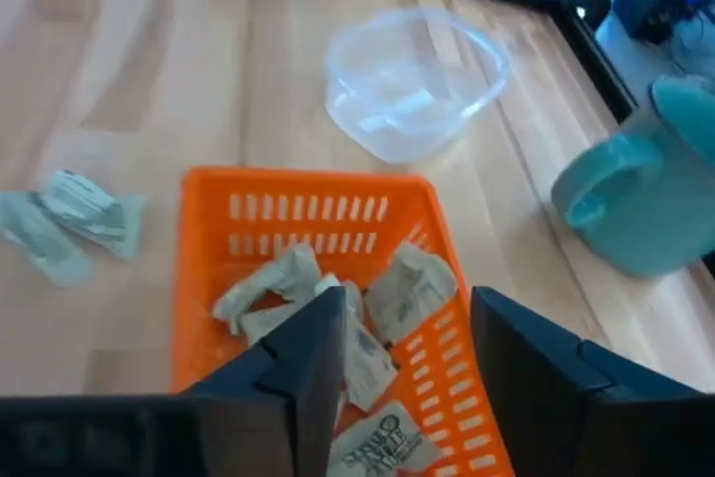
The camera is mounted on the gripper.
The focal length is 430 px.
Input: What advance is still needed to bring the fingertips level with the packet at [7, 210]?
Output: Around 3.5 in forward.
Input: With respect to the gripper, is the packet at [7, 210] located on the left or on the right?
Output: For the packet at [7, 210], it's left.
